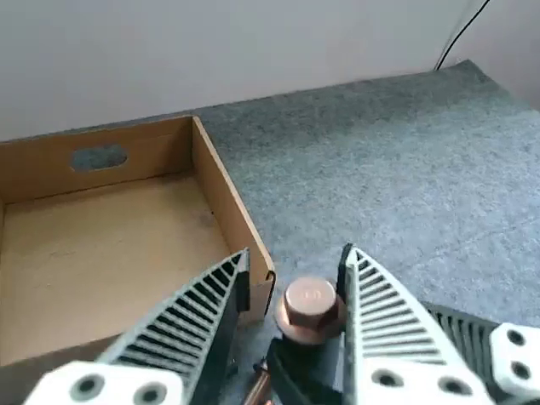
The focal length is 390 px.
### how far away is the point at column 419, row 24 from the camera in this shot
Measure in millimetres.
Approximately 538 millimetres

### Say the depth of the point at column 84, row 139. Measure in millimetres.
Approximately 313 millimetres

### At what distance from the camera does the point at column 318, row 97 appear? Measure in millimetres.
Approximately 512 millimetres

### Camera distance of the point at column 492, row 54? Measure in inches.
Approximately 25.6 inches

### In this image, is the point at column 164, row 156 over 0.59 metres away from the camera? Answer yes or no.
No

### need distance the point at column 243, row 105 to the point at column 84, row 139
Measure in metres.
Approximately 0.208 metres

